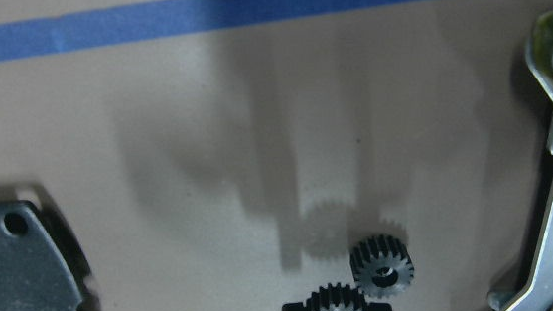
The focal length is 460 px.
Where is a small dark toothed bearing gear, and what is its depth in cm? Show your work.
Position in the image: (382, 268)
Edges: (369, 237), (392, 294)
Span in the image = sqrt((392 - 369)^2 + (294 - 237)^2) = 61 px
Physical span ≈ 2.2 cm
Distance from the camera = focal length * physical span / span in the image = 460 * 2.2 / 61 = 16.6 cm
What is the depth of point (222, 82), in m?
0.137
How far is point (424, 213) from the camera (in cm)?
16.4
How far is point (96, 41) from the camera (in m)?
0.129
